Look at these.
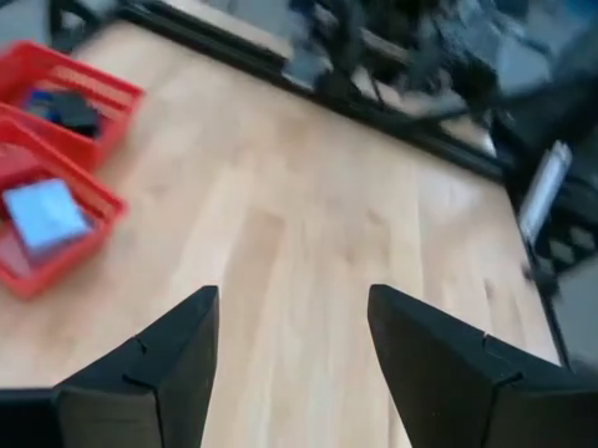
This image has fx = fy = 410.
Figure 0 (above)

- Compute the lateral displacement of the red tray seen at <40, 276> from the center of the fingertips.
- Left by 17.6 cm
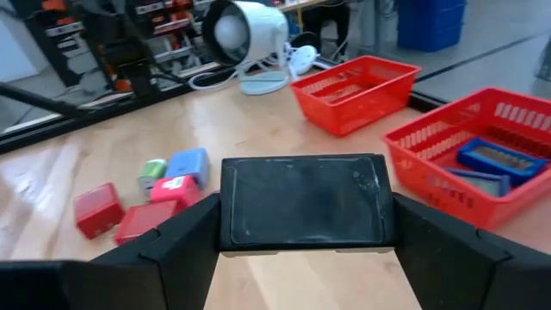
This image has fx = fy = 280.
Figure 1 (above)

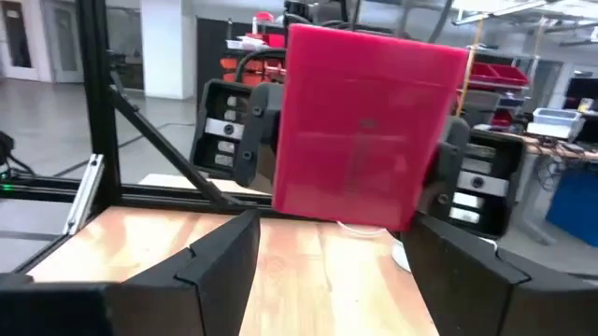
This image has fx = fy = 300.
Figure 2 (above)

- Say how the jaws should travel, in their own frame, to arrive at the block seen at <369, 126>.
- Right by 0.8 cm; up by 3.7 cm; back by 1.4 cm
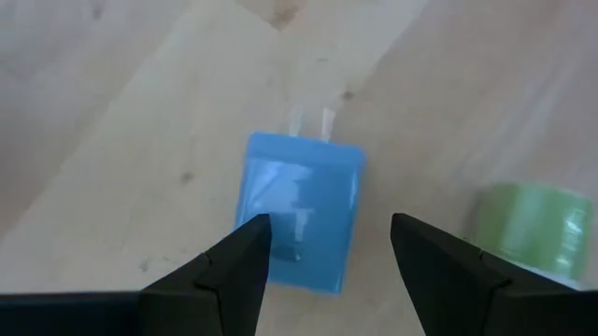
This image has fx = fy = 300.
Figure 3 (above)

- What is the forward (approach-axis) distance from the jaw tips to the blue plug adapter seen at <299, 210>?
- 0.9 cm
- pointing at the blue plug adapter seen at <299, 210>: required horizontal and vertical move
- Left by 1.1 cm; up by 0.1 cm
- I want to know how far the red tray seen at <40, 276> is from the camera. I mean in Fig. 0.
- 30.9 cm
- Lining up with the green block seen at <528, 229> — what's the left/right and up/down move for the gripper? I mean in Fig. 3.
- Right by 7.4 cm; down by 0.3 cm
